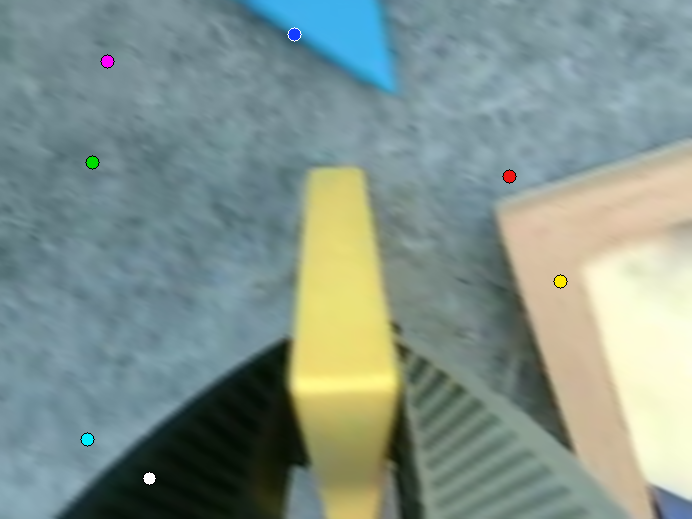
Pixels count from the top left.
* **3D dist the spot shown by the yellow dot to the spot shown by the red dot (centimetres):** 1.9
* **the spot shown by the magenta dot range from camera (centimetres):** 13.6
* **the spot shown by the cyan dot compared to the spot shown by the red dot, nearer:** spot shown by the red dot
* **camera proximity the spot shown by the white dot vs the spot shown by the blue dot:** spot shown by the white dot
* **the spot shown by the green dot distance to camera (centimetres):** 14.2
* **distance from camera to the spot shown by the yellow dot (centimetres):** 13.2
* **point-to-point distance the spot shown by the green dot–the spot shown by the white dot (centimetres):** 6.5
